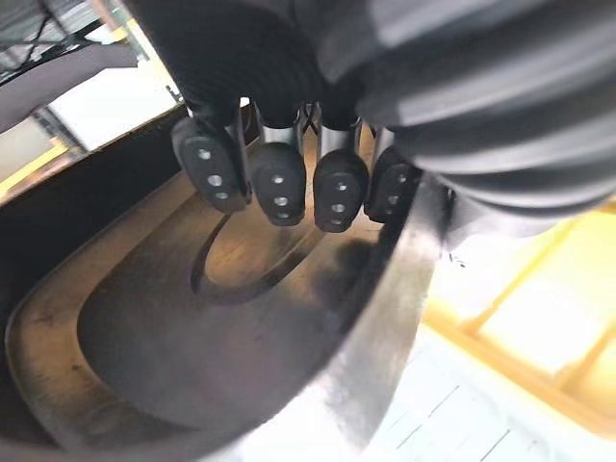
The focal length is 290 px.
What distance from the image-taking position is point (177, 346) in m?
0.090

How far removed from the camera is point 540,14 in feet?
0.128

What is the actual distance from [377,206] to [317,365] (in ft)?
0.196

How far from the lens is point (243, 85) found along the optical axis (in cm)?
7.4

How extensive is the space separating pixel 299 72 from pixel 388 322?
67mm

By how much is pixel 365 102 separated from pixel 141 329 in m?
0.104

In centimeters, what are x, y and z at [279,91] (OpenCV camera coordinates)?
(-1.0, -3.9, 7.6)

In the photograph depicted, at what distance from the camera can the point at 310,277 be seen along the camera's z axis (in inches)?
4.13

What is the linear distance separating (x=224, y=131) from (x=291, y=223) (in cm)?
4.5

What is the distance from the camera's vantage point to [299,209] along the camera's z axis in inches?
4.51

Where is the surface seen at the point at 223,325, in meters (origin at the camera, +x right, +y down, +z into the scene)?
(-0.029, 0.026, 0.090)

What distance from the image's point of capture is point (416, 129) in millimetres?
63

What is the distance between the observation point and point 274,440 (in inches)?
2.33

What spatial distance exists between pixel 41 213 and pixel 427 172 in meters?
0.197

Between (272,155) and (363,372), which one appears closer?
(363,372)

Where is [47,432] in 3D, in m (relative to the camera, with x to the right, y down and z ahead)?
(-0.066, 0.047, 0.069)

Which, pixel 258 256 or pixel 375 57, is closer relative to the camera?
pixel 375 57

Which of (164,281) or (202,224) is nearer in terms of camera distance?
(164,281)

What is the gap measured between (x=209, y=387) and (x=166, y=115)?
227 millimetres

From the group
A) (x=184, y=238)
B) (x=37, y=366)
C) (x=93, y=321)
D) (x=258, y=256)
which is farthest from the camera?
(x=184, y=238)

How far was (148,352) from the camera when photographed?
0.091 m

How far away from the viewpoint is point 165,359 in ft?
0.280

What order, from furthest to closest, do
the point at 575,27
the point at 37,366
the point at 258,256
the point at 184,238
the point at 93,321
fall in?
the point at 184,238
the point at 258,256
the point at 93,321
the point at 37,366
the point at 575,27
